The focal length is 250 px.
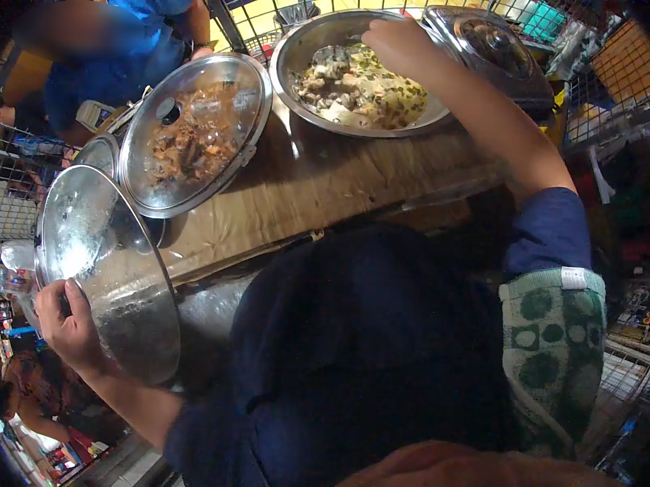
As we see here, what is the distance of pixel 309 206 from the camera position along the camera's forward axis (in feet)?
1.336

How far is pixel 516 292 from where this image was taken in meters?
0.160

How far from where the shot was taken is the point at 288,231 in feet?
1.327

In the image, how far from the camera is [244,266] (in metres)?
1.257

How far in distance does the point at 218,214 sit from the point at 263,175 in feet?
0.364

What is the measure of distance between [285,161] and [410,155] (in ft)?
0.730

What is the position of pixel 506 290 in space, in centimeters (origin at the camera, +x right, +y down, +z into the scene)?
(15.5, 4.0, 17.0)

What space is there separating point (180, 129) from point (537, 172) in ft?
1.839

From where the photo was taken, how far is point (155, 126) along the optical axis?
387mm

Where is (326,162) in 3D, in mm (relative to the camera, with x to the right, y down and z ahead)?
(3, -140, 418)

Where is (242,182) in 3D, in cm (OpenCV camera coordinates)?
(-14.9, -11.0, 42.8)

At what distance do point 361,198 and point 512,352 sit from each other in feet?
1.054

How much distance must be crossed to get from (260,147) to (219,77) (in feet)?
0.618

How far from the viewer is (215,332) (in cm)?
146.7

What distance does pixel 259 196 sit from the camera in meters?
0.423

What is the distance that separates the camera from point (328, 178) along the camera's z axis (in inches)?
16.25

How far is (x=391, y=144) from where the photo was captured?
0.414m

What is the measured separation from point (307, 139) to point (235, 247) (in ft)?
0.762
